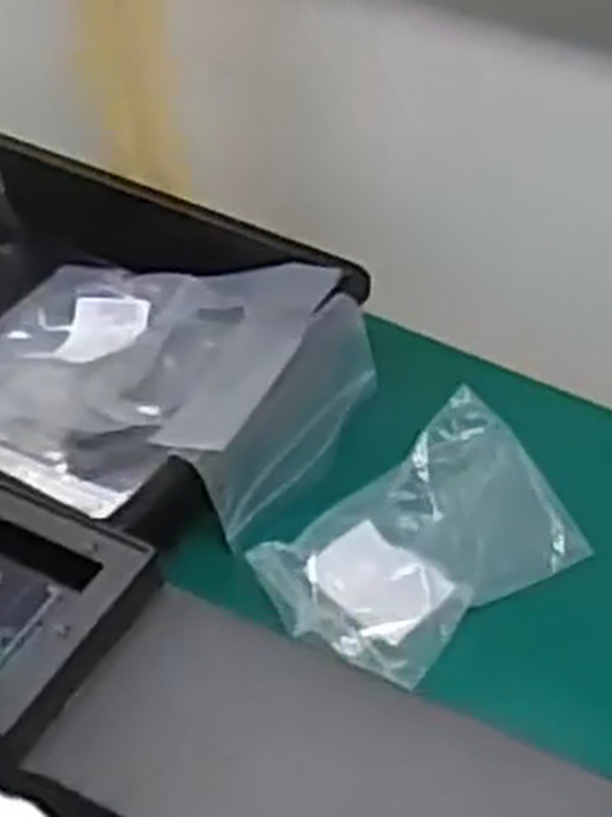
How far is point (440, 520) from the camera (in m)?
0.754
